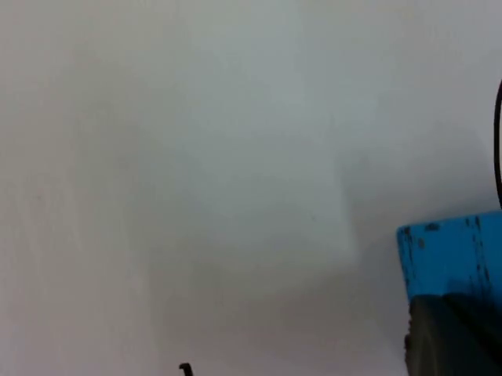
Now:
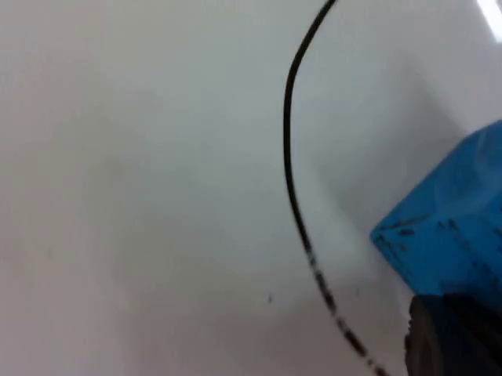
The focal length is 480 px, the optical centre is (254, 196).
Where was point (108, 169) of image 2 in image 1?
[343, 161]
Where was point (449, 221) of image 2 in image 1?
on the gripper
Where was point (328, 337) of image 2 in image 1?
out of view
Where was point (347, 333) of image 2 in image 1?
out of view
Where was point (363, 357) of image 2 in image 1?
out of view
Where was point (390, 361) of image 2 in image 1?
out of view
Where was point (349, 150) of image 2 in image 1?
out of view
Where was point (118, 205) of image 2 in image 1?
[350, 192]
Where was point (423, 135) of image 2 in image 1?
out of view
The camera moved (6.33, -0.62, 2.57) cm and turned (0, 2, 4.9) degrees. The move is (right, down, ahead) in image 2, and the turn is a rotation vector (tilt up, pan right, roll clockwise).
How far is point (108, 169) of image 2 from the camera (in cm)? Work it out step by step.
In image 1: (343, 161)
Lens distortion: small
Corrected for the turn = (343, 161) rotated by (0, -2, -4.9) degrees = (323, 154)
Disparity in x = 323 − 108 = 215 px
Pixels from centre = 323 − 254 = 69 px
Depth = (focal length × move right − pixels from centre × move ahead) ÷ disparity = (480 × 6.33 − 69 × 2.57) ÷ 215 = (3038.4 − 177.33) ÷ 215 = 2861.07 ÷ 215 = 13.3 cm
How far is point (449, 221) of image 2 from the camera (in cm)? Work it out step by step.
In image 1: it moves with the camera, so can't triangulate
Estimated depth ≈ 10.7 cm
